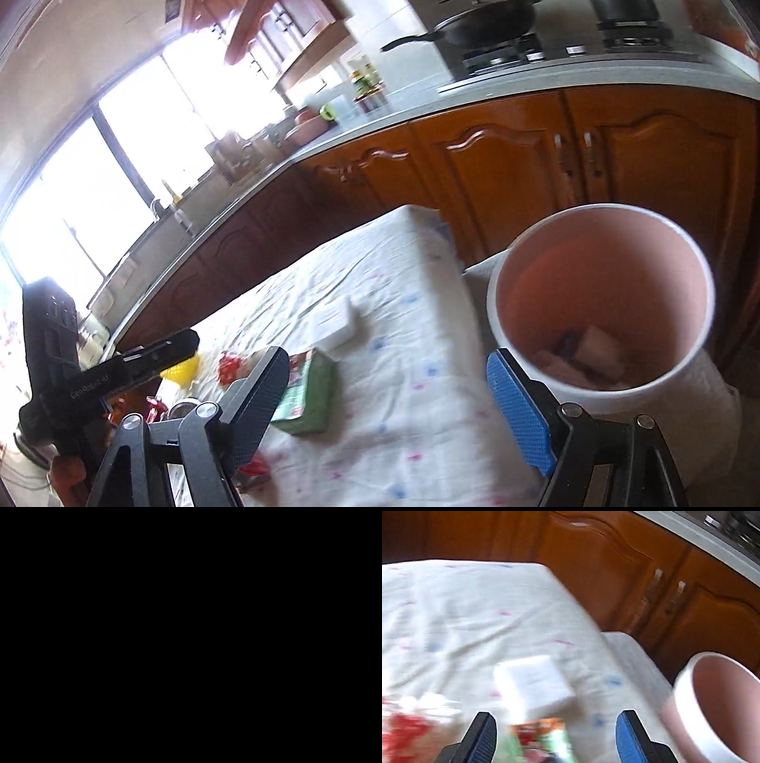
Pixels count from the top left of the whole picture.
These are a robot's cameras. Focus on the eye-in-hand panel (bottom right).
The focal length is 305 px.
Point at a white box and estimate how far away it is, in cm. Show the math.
Location: (534, 687)
Endpoints: (499, 696), (565, 679)
Size in the image = sqrt((565 - 499)^2 + (696 - 679)^2) = 68 px
Physical size ≈ 6.6 cm
Depth = focal length * physical size / size in the image = 305 * 6.6 / 68 = 29.6 cm
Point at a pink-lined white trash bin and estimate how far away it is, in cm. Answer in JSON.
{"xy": [731, 711], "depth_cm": 44.8}
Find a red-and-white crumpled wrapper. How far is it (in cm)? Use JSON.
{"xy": [401, 731], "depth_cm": 17.6}
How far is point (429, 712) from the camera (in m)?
0.205
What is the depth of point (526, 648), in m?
0.340
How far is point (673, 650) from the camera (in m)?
0.843
